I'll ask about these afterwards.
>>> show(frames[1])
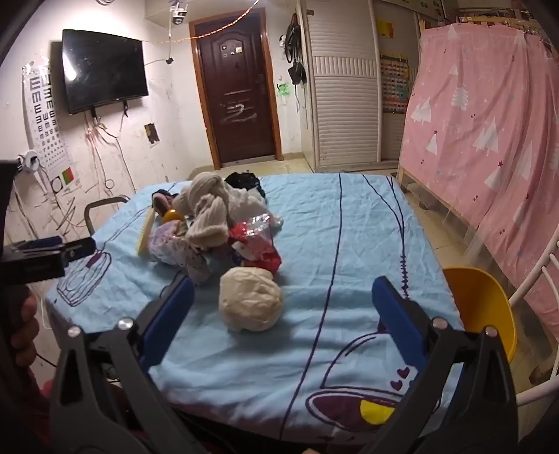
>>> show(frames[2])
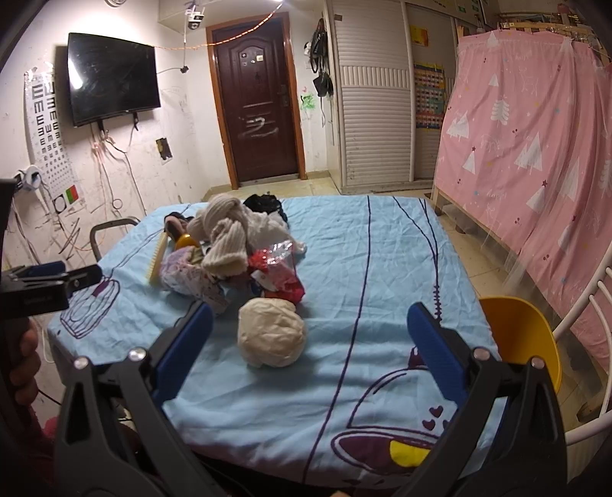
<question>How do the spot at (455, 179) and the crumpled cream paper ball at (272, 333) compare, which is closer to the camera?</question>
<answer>The crumpled cream paper ball at (272, 333).</answer>
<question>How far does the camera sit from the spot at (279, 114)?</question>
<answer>2.34 metres.</answer>
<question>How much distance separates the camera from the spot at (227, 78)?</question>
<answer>2.01 metres.</answer>
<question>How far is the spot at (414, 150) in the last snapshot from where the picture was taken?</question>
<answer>1.99 metres.</answer>
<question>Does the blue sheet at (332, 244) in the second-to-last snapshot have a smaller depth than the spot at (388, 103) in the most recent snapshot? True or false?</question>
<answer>True.</answer>
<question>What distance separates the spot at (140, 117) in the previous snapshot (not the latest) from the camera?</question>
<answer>1.35 metres.</answer>
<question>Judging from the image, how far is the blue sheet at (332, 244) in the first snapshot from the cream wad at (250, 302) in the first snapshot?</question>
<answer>0.13 metres.</answer>
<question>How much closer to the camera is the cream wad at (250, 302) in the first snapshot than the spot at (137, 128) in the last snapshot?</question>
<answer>0.99 metres.</answer>
